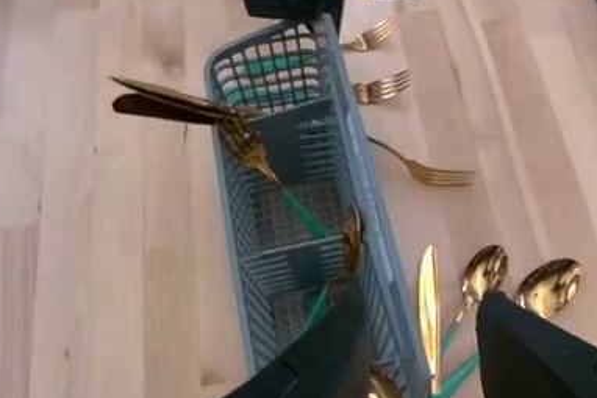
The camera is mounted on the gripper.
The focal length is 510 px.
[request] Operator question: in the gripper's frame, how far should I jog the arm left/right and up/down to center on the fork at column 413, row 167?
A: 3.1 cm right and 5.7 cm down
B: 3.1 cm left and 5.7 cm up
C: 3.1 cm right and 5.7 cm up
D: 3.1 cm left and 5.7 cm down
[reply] A
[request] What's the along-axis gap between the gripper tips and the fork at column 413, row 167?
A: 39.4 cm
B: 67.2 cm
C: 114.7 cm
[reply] A
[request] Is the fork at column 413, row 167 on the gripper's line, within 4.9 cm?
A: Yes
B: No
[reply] B
